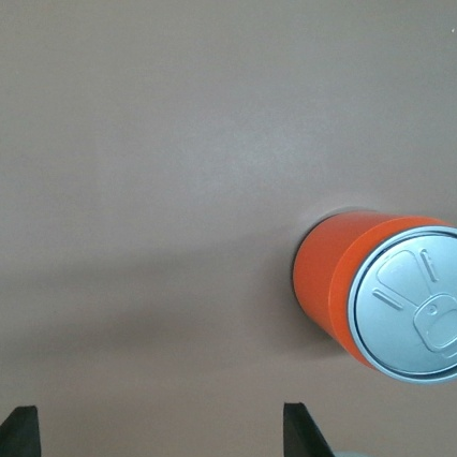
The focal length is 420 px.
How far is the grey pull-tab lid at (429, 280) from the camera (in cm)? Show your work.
Actual size ≈ 16.3 cm
Edge pixels: (429, 226), (429, 381)
Size in pixels = 381 - 226 = 155 px
Depth = focal length × actual size / size in pixels = 420 × 16.3 / 155 = 44.2 cm
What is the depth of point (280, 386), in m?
0.652
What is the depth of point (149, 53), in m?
0.579
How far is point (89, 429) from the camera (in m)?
0.669
